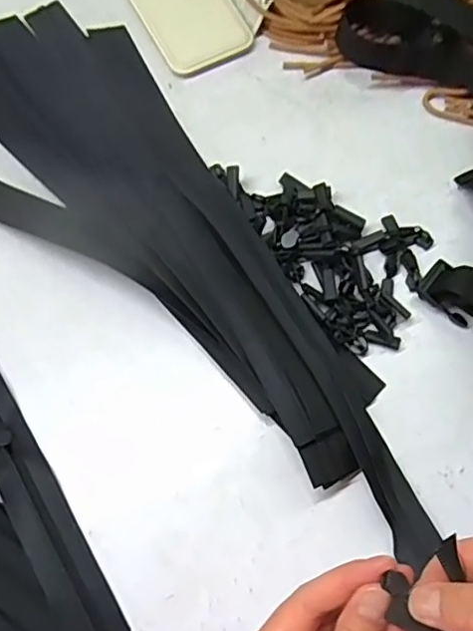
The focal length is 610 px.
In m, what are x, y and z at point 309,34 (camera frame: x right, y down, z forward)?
(0.058, -0.206, 0.481)

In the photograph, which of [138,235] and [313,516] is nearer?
[313,516]

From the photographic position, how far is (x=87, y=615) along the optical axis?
0.332 m

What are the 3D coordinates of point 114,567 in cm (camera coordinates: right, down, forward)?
(-7.1, 15.0, 35.1)

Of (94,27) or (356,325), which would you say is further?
(94,27)

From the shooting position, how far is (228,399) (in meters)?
0.390

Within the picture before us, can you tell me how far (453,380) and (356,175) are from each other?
0.165 m

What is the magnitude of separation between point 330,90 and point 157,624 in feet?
1.275

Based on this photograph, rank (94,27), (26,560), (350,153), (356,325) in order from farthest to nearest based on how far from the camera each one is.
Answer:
(94,27), (350,153), (356,325), (26,560)

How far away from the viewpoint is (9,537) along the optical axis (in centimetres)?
34.7

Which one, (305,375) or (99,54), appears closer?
(305,375)

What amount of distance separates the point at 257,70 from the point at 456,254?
207 mm

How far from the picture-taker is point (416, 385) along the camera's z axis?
1.247 ft

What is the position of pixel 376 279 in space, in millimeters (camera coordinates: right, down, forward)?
(97, -23, 410)

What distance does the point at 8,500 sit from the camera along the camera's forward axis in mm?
356

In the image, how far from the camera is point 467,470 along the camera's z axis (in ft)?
1.176

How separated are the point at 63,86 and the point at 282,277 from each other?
0.725 ft

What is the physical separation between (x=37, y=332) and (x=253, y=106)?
227mm

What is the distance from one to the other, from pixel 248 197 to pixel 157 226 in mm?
69

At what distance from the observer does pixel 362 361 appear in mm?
389

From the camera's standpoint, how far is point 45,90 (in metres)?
0.474

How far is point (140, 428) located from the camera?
38.9 centimetres

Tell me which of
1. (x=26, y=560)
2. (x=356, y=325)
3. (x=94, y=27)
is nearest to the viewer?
(x=26, y=560)
